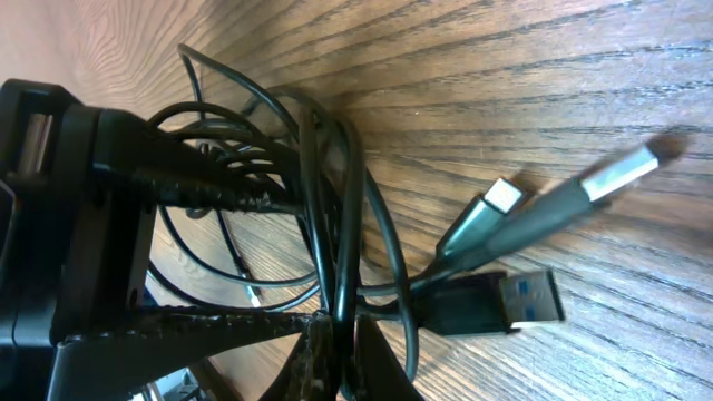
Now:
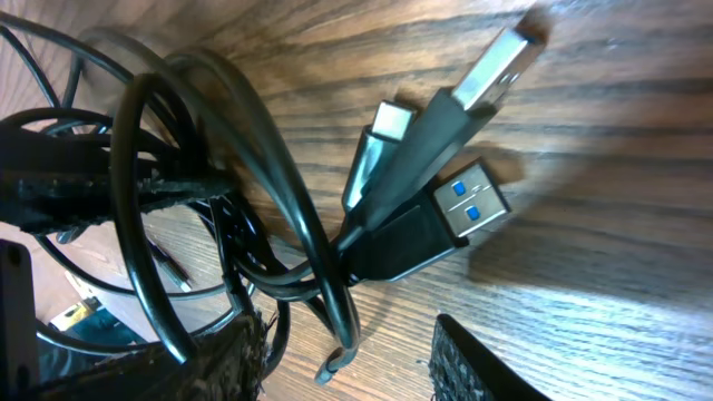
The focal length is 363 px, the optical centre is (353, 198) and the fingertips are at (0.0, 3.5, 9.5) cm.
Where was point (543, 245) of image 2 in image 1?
[579, 363]
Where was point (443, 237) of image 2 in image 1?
[498, 322]
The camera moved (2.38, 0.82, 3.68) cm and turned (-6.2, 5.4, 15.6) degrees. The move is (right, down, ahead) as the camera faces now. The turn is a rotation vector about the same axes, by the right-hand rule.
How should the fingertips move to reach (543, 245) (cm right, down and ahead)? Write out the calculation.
Same point in image 1: (579, 363)
Lens distortion: small, but the shift is too small to rely on once the turn is undone
Depth by eye ≈ 8.1 cm
Right of the camera = (x - centre x) * depth / focal length = (543 - 353) * 8.1 / 363 = 4.2 cm
Down from the camera = (y - centre y) * depth / focal length = (245 - 198) * 8.1 / 363 = 1.0 cm
Offset = (right, down, depth) - fingertips = (4.2, 1.0, 8.1) - (0.0, 3.5, 9.5) = (4.2, -2.5, -1.4) cm
Between the fingers? no
